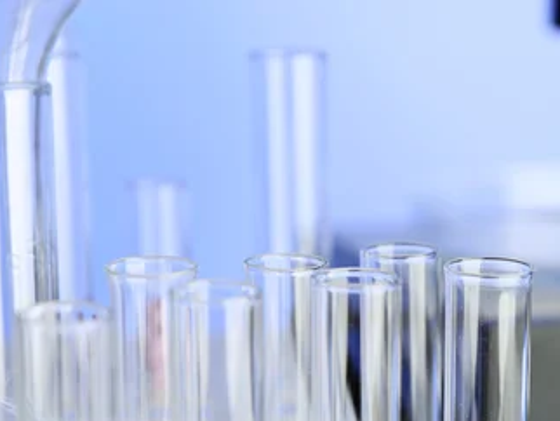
(1) In terms of distance to the camera, which is greater: the surface at 9,225 or the surface at 186,115?
Solution: the surface at 186,115
(2) How far away from the viewer does the glass rim seen at 63,312 sit in cm?
Solution: 37.8cm
(3) Which one is closer up, the surface at 108,214 or the surface at 484,338?
Solution: the surface at 484,338
(4) I'd like to know the distance between the surface at 186,115 and the glass rim seen at 63,312. (in cm)
Solution: 47.0cm
(5) How much is the distance from the surface at 484,338 to the surface at 108,214 in cm?
Solution: 44.6cm
